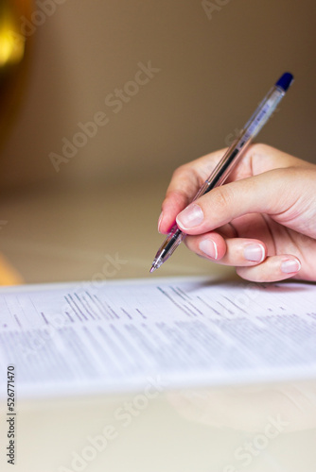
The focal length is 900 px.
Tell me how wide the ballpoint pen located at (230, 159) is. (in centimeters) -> 0.7 cm.
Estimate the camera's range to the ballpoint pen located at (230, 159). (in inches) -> 19.3 in.
